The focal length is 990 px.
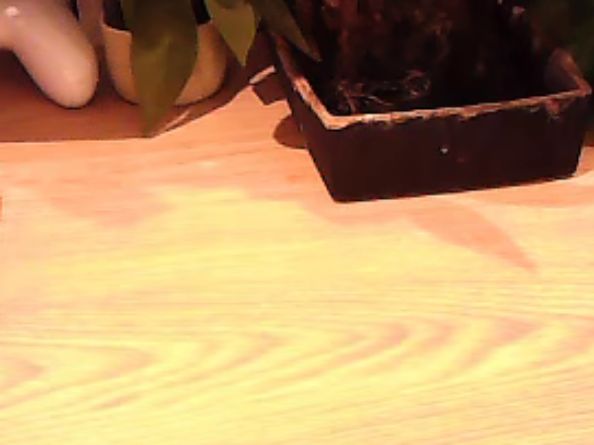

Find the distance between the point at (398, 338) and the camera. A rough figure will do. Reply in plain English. The point at (398, 338) sits about 36 centimeters away.
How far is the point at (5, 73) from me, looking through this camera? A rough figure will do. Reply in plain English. Approximately 59 centimeters.
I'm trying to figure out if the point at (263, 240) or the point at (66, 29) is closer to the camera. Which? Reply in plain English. Looks like the point at (263, 240).
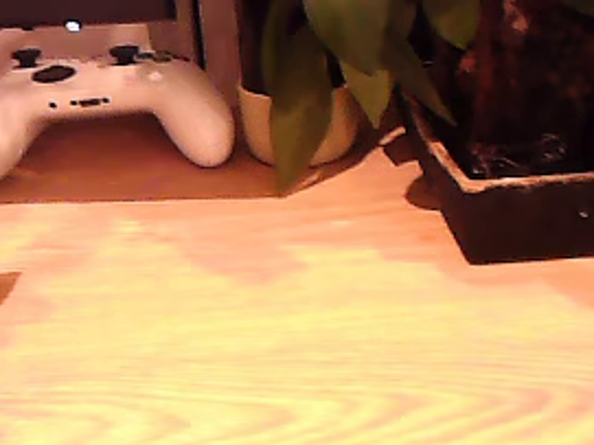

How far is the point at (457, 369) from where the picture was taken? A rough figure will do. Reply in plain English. The camera is 38 centimeters from the point at (457, 369).
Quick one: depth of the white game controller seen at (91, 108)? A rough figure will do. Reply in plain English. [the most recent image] I'd estimate 57 centimeters.
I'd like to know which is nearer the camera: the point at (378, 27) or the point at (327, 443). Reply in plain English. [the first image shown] the point at (327, 443)
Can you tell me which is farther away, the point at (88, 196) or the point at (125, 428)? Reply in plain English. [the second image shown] It's the point at (88, 196).
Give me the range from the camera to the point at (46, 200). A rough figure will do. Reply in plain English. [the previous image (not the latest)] Roughly 46 centimeters from the viewpoint.
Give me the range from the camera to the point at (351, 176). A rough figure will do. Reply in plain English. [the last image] It's roughly 55 centimeters from the lens.
